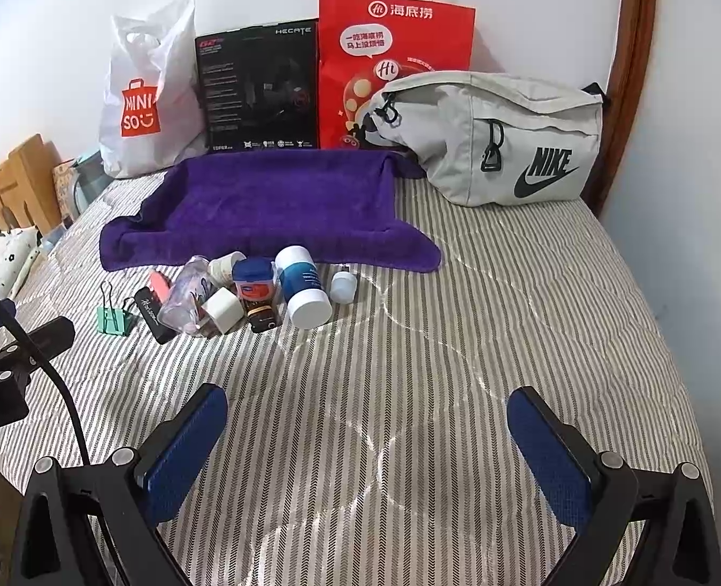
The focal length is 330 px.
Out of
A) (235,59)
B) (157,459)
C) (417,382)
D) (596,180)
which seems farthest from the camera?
(596,180)

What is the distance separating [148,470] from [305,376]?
0.625 feet

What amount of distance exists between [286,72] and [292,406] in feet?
1.57

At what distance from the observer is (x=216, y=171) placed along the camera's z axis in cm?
45.7

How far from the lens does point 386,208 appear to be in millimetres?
357

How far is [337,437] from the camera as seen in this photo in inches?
8.53

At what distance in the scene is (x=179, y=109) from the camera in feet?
1.44

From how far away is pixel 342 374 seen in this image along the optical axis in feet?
0.82

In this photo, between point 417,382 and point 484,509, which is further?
point 417,382

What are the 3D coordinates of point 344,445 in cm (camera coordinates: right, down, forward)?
(-1.1, 10.7, 21.3)

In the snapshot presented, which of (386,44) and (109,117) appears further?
(109,117)

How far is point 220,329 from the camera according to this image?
27.0 centimetres

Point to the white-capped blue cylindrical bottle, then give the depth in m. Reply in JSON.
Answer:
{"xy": [303, 292], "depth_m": 0.264}

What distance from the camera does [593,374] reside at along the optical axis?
247 millimetres

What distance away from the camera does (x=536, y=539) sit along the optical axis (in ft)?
0.51

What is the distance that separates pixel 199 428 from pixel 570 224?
51.3cm

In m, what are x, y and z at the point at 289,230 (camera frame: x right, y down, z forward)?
(-0.070, -0.062, 0.315)

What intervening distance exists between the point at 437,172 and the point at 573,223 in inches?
9.00
